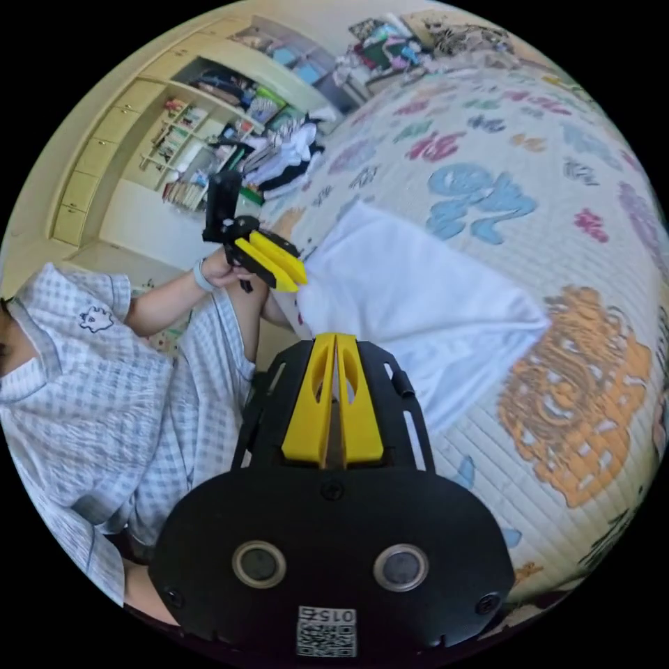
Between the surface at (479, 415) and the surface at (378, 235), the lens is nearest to the surface at (479, 415).
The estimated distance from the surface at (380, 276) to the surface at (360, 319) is 54 millimetres.
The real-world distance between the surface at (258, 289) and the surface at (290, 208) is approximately 254 millimetres.
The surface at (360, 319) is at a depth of 215 millimetres.
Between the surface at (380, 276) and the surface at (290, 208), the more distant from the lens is the surface at (290, 208).
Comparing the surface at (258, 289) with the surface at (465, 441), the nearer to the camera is the surface at (465, 441).
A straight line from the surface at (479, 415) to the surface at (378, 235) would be 223 millimetres long.
